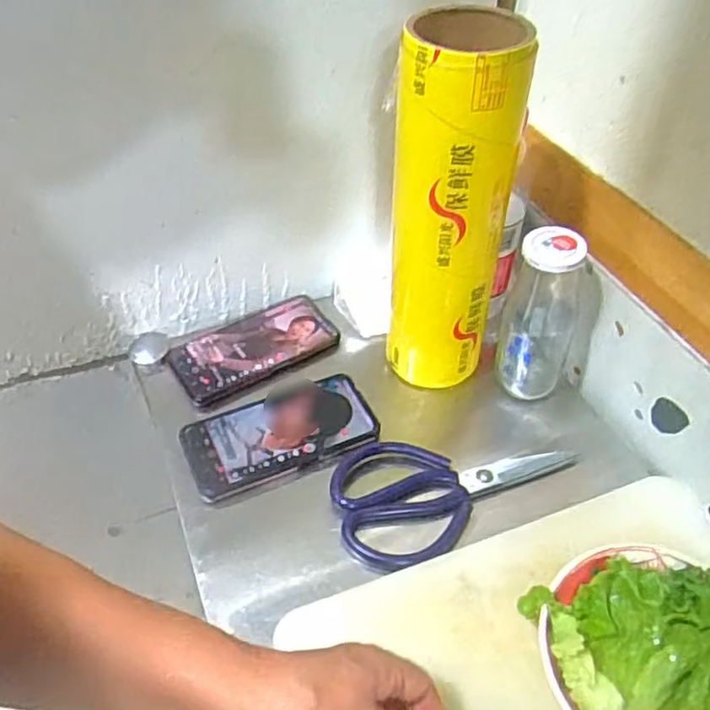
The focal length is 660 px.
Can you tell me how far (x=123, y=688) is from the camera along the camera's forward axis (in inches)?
12.44

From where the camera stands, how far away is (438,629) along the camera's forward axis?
466 mm

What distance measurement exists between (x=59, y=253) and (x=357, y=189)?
280mm

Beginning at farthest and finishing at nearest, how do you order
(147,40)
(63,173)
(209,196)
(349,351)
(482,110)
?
1. (349,351)
2. (209,196)
3. (63,173)
4. (147,40)
5. (482,110)

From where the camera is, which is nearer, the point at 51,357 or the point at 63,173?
the point at 63,173

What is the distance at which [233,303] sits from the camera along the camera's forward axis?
27.19 inches

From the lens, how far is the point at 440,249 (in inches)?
20.23

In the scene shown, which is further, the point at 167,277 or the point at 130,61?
the point at 167,277

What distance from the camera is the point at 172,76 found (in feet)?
1.657

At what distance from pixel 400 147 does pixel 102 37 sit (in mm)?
224

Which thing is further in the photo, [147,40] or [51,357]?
[51,357]

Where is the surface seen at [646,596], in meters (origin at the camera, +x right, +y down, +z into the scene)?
(0.189, 0.157, 0.429)

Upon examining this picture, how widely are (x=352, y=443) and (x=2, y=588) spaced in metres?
0.321

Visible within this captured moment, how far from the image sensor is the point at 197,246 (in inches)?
24.78

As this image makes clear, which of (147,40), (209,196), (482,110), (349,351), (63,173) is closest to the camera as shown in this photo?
(482,110)

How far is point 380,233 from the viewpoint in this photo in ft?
2.249

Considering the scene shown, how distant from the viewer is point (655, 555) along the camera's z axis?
0.443m

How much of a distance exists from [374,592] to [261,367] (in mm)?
248

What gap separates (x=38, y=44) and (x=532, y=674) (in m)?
0.544

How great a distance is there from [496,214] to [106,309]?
14.65 inches

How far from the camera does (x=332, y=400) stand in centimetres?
61.1

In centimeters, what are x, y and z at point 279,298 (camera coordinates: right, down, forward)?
(-8.0, -6.1, 70.3)

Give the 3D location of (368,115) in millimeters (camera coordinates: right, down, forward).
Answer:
(13, -218, 601)
